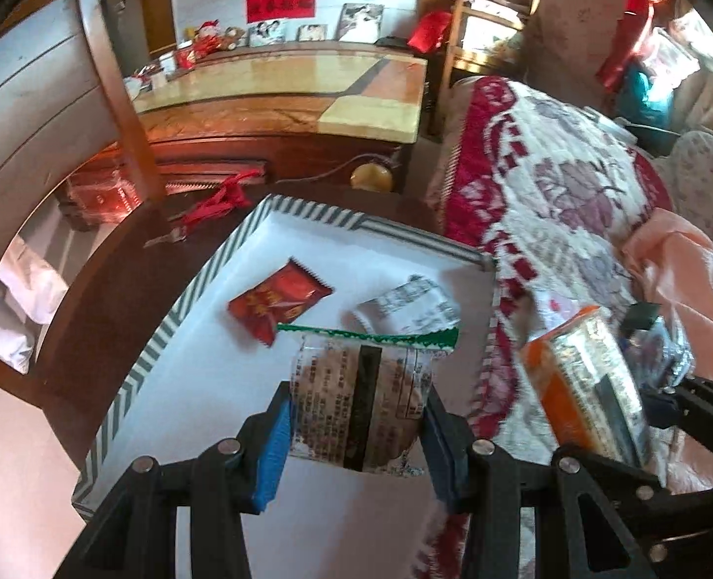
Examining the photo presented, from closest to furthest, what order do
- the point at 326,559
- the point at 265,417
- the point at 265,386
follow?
1. the point at 265,417
2. the point at 326,559
3. the point at 265,386

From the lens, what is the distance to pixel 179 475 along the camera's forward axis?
6.1 centimetres

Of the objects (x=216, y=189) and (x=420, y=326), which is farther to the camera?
(x=216, y=189)

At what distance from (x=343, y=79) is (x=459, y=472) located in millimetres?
811

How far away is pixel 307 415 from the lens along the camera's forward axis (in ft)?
0.327

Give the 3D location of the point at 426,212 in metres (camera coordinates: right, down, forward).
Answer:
(0.078, -0.087, 0.326)

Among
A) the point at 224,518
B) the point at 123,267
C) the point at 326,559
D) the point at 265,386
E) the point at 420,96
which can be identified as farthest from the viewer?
the point at 420,96

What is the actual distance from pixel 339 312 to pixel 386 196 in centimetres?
16.9

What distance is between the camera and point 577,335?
0.353ft

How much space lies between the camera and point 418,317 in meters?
0.214

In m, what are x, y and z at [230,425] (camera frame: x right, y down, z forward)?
(-0.088, 0.093, 0.180)

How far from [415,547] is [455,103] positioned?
696mm

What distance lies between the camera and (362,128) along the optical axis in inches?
17.72

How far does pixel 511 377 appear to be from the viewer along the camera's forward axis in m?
0.218

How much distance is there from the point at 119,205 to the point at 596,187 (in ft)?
4.076

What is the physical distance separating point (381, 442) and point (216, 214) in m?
0.309

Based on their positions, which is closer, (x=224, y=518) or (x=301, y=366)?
(x=224, y=518)

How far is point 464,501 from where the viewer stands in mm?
59

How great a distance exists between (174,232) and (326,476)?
29.9 cm

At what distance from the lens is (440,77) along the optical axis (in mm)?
1104

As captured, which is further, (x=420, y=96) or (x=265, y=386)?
(x=420, y=96)

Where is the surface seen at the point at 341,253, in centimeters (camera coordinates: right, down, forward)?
(-1.3, -3.3, 27.4)

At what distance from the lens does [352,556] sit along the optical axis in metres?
0.132
